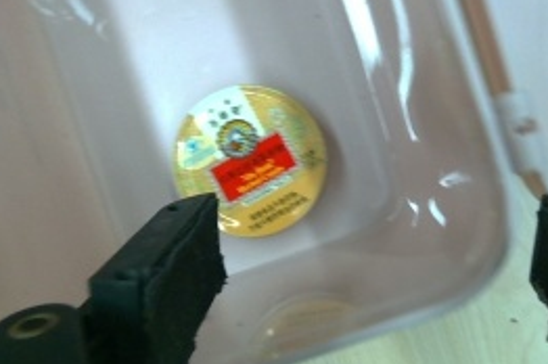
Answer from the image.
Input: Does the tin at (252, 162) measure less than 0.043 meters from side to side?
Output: nope
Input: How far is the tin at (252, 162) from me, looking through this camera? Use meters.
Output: That's 0.208 meters.
